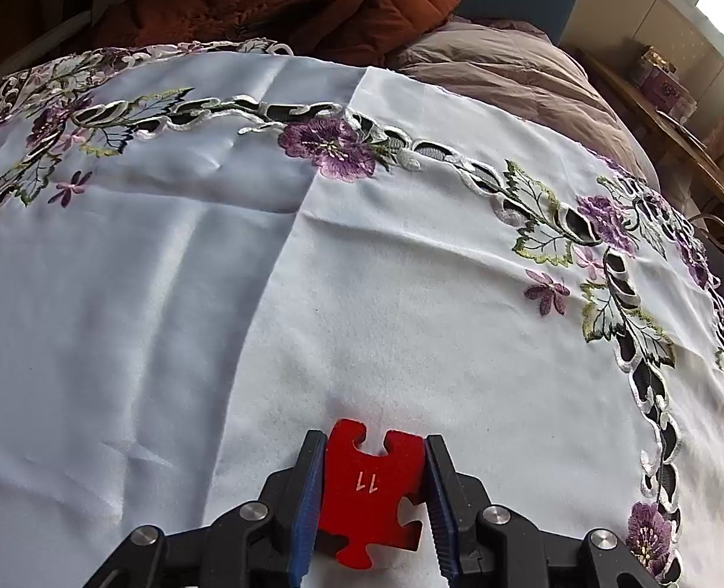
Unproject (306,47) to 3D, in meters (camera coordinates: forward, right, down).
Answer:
(0.413, -0.076, -0.341)

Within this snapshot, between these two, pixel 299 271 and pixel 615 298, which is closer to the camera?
pixel 299 271

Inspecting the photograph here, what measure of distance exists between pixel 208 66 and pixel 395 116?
16.6 cm

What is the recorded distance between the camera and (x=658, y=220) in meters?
0.280

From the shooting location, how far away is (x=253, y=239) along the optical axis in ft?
0.507

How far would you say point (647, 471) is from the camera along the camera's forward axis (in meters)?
0.131

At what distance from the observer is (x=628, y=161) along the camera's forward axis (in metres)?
0.370

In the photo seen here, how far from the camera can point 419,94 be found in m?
0.268

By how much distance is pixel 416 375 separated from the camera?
137 millimetres

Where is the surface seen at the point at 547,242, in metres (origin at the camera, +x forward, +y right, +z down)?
(0.201, 0.112, -0.034)

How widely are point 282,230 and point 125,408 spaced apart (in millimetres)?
100

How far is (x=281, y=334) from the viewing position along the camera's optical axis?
134 mm

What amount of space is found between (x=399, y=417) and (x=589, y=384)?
10.4cm

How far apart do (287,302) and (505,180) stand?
0.559 ft

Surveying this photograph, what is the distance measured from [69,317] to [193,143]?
11.8 cm

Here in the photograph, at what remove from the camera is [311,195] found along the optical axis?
17.6cm

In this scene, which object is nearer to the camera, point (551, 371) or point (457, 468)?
point (457, 468)

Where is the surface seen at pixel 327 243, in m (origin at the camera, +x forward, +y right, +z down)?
(0.161, -0.015, -0.022)

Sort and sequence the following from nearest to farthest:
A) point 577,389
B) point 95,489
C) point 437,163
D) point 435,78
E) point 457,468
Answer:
point 95,489, point 457,468, point 577,389, point 437,163, point 435,78

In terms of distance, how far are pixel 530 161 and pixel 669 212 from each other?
0.759 ft

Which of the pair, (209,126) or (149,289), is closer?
(149,289)

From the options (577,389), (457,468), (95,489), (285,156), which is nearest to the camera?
(95,489)

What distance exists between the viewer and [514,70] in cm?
38.0
